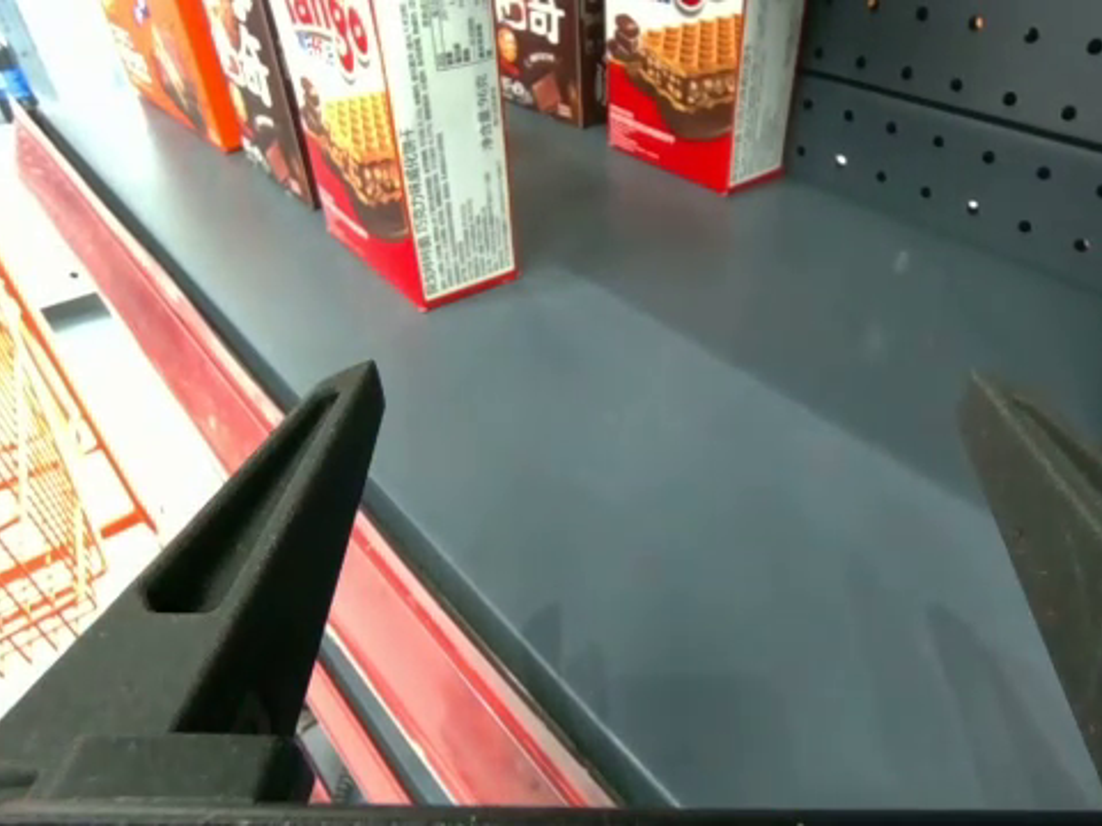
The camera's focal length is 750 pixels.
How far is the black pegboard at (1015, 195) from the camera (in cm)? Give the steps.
Actual span: about 5.3 cm
Endpoints: (1001, 248), (1033, 135)
Apparent span = sqrt((1033 - 1001)^2 + (248 - 135)^2) = 117 px
Depth = focal length * actual span / apparent span = 750 * 5.3 / 117 = 34.0 cm
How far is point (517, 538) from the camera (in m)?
0.238
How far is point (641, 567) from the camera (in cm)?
23.0
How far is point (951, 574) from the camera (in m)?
0.231
